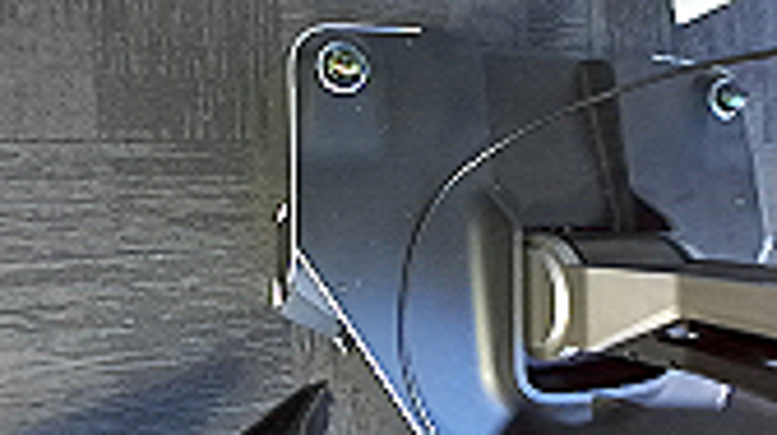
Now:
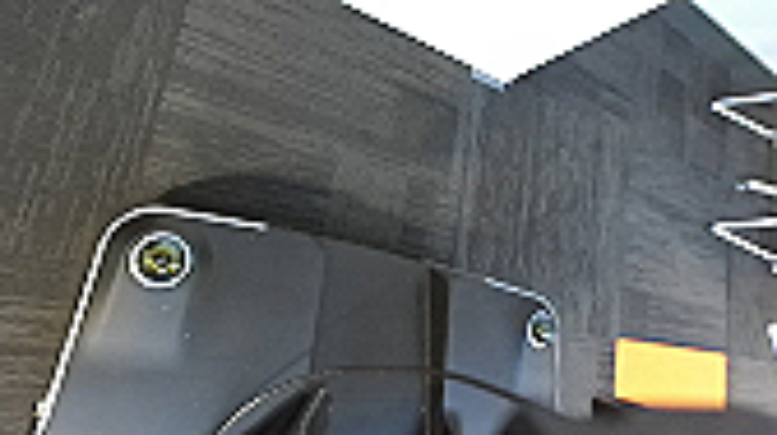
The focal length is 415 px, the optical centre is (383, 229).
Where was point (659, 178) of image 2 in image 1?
out of view
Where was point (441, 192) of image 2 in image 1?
[564, 11]
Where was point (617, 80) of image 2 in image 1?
out of view
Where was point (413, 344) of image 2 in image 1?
[584, 134]
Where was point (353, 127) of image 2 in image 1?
out of view
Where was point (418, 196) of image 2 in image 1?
[539, 20]
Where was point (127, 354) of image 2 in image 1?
[339, 149]
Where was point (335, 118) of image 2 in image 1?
out of view
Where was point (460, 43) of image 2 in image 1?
out of view
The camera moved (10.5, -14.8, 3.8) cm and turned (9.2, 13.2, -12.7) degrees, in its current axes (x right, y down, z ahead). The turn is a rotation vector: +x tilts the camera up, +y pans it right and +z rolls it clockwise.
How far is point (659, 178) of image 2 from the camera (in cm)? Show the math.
In image 1: out of view, so can't triangulate
Estimated depth ≈ 138.3 cm
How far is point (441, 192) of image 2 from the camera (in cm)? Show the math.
In image 1: (564, 11)
Lens distortion: small
With the camera's turn undone = (564, 11) rotated by (-9.2, -13.2, 12.7) degrees = (483, 131)
Parallax in y = 131 − 192 = -61 px
Pixels from centre = 131 − 229 = -98 px
Depth = (focal length × move down − pixels from centre × move ahead) ÷ parallax = (415 × (-14.8) − (-98) × 3.8) ÷ (-61) = (-6142 − (-372.4)) ÷ (-61) = -5769.6 ÷ (-61) = 94.6 cm
